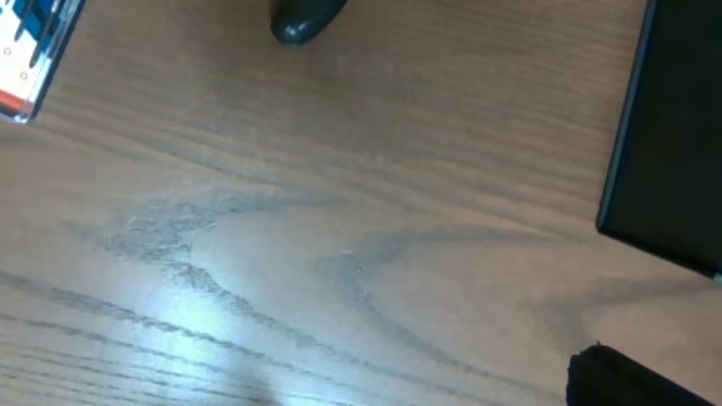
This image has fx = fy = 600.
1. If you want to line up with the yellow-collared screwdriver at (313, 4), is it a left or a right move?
Right
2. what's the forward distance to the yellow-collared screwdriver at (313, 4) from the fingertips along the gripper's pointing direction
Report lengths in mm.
About 192 millimeters
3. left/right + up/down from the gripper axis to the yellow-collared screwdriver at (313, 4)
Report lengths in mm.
13 millimeters right and 21 millimeters up
